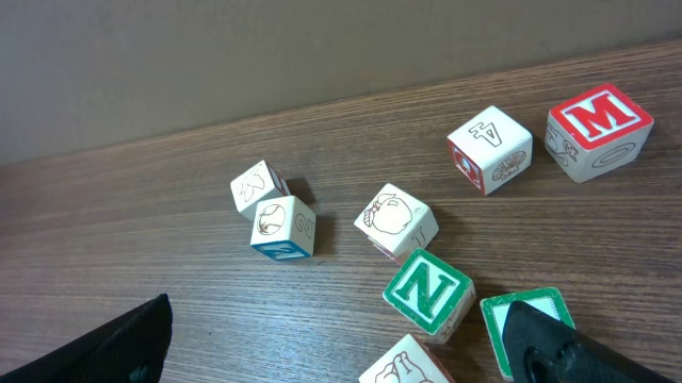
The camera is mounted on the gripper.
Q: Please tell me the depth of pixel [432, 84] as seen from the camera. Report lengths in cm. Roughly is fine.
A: Approximately 25 cm
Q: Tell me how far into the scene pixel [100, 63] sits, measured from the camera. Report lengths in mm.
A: Approximately 295 mm
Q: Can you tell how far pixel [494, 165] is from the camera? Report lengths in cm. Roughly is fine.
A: Approximately 17 cm
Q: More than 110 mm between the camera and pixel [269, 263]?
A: Yes
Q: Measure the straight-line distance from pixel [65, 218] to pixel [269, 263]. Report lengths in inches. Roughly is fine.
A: Approximately 11 in
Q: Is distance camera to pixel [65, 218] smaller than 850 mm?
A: Yes
